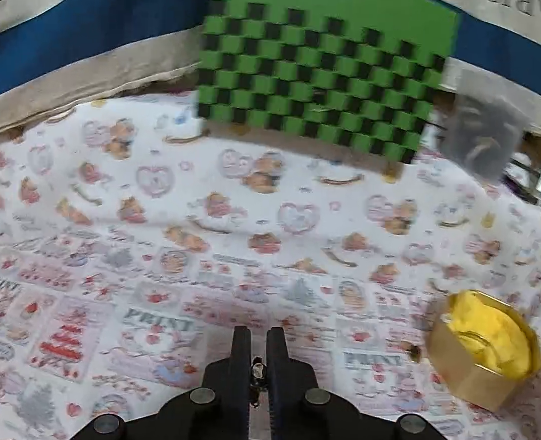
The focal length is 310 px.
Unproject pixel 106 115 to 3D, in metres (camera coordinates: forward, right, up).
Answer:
(0.235, -0.141, 0.096)

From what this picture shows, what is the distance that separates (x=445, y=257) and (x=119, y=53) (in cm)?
37.2

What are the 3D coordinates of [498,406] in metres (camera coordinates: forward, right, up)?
(0.175, 0.200, -0.149)

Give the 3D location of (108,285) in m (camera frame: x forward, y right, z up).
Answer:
(0.233, -0.137, -0.053)

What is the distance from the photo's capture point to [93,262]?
0.256 meters

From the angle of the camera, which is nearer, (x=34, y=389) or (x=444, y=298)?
(x=34, y=389)

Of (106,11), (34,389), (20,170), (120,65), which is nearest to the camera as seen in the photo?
(34,389)

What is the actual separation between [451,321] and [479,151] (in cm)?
17.0

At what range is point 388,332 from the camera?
0.832 feet

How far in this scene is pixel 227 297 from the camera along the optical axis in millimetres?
252

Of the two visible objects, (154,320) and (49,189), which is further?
(49,189)

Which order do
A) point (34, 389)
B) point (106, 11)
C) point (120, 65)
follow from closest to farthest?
1. point (34, 389)
2. point (106, 11)
3. point (120, 65)

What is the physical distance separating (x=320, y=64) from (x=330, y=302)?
0.201 meters

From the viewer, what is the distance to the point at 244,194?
26.6 centimetres

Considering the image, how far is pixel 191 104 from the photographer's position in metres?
0.244

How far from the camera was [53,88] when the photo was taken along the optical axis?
209 mm

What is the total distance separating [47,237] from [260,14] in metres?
0.297

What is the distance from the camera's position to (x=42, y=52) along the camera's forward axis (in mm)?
182

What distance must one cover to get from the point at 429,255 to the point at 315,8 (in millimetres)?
250

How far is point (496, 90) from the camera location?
8.73 inches

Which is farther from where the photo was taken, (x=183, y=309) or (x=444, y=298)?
(x=444, y=298)

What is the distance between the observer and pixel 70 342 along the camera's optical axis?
177 mm

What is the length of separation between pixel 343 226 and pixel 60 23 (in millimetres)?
310
